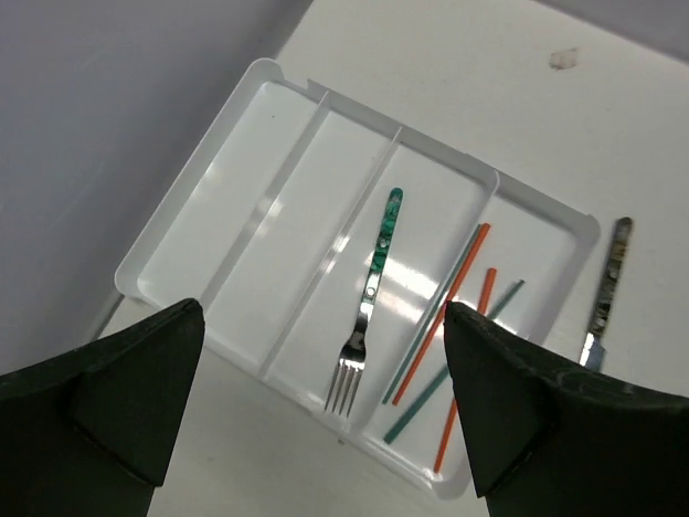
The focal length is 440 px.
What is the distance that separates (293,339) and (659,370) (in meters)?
0.329

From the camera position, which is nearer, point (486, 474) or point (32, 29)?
point (486, 474)

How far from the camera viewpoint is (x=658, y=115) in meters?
0.429

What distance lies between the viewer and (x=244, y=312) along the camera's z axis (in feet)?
1.342

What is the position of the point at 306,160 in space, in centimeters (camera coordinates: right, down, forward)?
(-3.8, -9.8, 43.5)

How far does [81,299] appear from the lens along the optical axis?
0.419 metres

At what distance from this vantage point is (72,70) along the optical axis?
29.9cm

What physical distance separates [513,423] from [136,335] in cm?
8.9

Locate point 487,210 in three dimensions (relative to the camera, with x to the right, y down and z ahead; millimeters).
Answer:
(137, -46, 417)

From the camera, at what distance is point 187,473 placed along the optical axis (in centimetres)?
38.8

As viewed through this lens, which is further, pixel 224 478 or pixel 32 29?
pixel 224 478

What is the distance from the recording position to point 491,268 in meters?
0.404

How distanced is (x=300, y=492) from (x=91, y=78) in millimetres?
377

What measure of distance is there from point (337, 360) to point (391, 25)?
35.2cm

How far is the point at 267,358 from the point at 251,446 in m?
0.080

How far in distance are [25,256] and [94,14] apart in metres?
0.194

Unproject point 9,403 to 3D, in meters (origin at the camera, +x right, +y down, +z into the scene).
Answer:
(-0.049, 0.021, 0.062)

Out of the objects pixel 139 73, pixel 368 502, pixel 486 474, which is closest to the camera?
pixel 486 474

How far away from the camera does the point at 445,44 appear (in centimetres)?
45.5

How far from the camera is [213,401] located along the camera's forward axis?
0.398 m

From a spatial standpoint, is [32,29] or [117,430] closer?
[117,430]

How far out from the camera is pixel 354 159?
1.418 ft

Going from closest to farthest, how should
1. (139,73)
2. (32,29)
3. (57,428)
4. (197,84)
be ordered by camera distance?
(57,428), (32,29), (139,73), (197,84)
